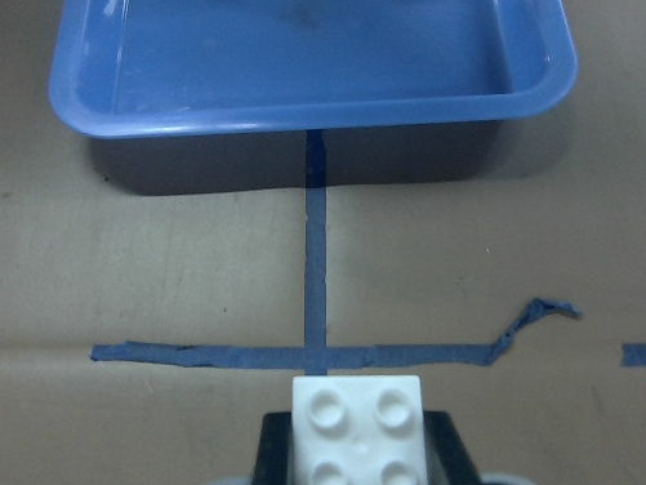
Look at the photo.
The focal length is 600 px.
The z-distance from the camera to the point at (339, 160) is 31.1 cm.
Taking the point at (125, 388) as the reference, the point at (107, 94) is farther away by 6.2 cm.
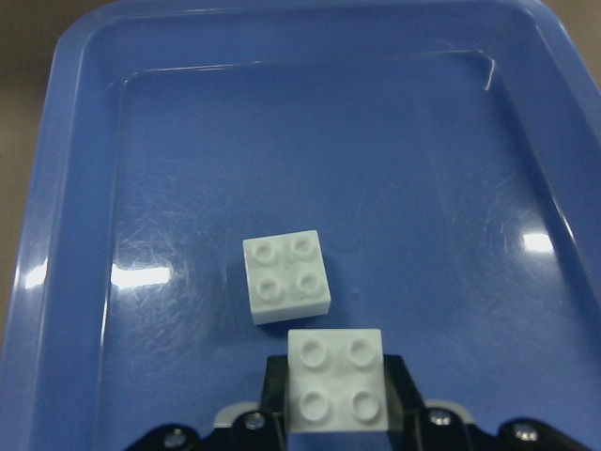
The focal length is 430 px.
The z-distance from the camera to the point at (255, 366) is 17.9 cm.
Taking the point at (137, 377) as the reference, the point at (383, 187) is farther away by 4.3 cm.
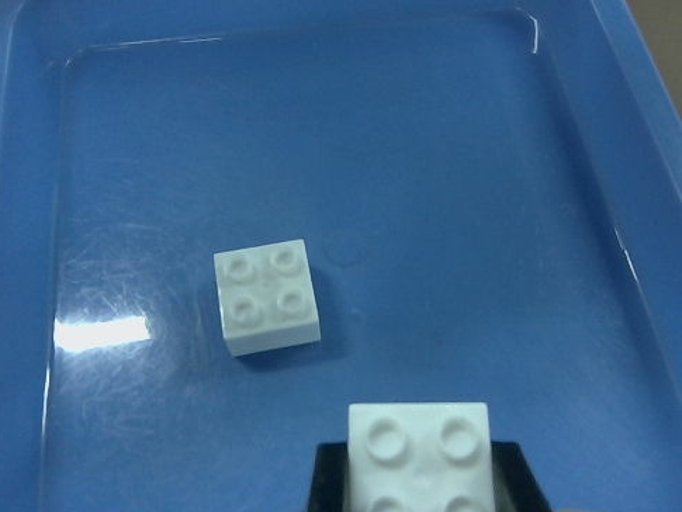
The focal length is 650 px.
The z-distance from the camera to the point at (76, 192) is 26.5 cm.
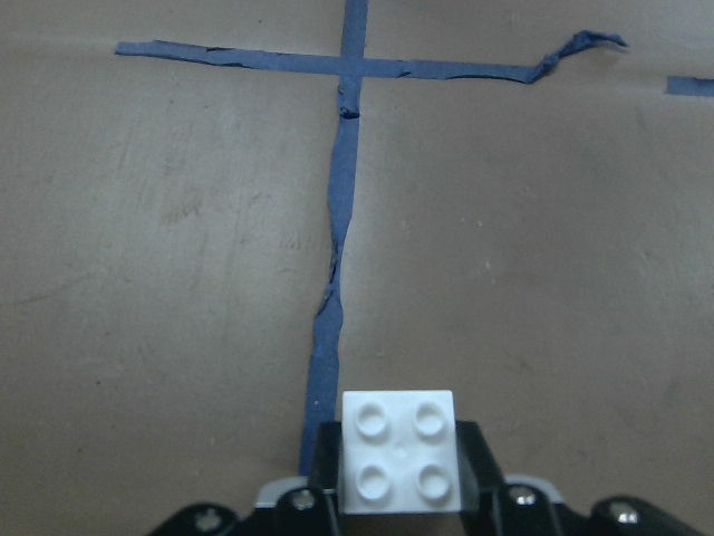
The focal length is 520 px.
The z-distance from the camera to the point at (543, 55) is 22.7 cm.
